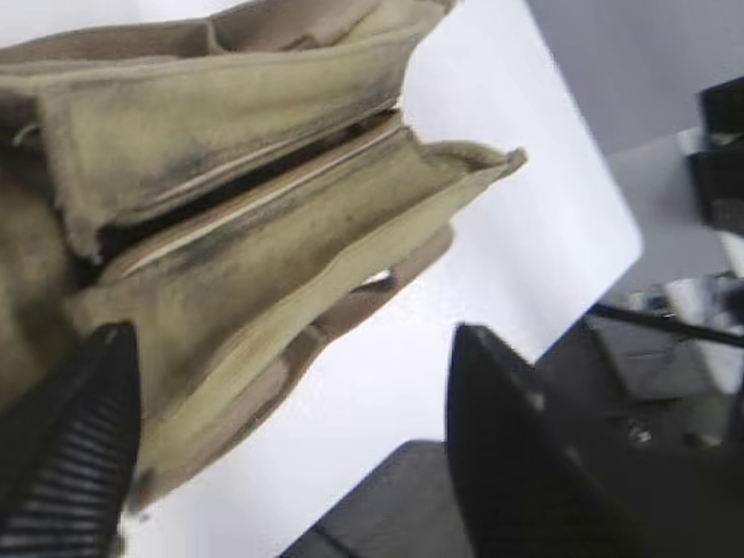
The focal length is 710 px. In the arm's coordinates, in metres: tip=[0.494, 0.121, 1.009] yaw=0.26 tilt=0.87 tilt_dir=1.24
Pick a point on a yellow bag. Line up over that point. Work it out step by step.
Yellow bag: pixel (223, 122)
Going straight down, the gripper lands at: (161, 402)
Gap right in the picture ~ 0.013 m
Gap up in the picture ~ 0.073 m
Picture right, in the arm's axes = (cos(yaw), sin(yaw)) = (cos(0.26), sin(0.26)) = (0.966, 0.257)
Picture up, in the arm's axes = (-sin(yaw), cos(yaw)) = (-0.257, 0.966)
Move = gap right * picture right + gap up * picture up = 0.013 * (0.966, 0.257) + 0.073 * (-0.257, 0.966) = (-0.006, 0.074) m
New position = tip + move = (0.494, 0.121) + (-0.006, 0.074) = (0.488, 0.195) m
Distance to move = sqrt((-0.006)**2 + 0.074**2) = 0.074 m
Lined up before the move (within 0.02 m)? 0.074 >= 0.02, so no
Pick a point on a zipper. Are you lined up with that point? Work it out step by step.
Zipper: pixel (253, 196)
Going straight down, the gripper lands at: (161, 402)
Gap right in the picture ~ 0.031 m
Gap up in the picture ~ 0.058 m
Picture right, in the arm's axes = (cos(yaw), sin(yaw)) = (cos(0.26), sin(0.26)) = (0.966, 0.257)
Picture up, in the arm's axes = (-sin(yaw), cos(yaw)) = (-0.257, 0.966)
Move = gap right * picture right + gap up * picture up = 0.031 * (0.966, 0.257) + 0.058 * (-0.257, 0.966) = (0.015, 0.064) m
New position = tip + move = (0.494, 0.121) + (0.015, 0.064) = (0.509, 0.185) m
Distance to move = sqrt(0.015**2 + 0.064**2) = 0.066 m
Lined up (within 0.02 m)? 0.066 >= 0.02, so no
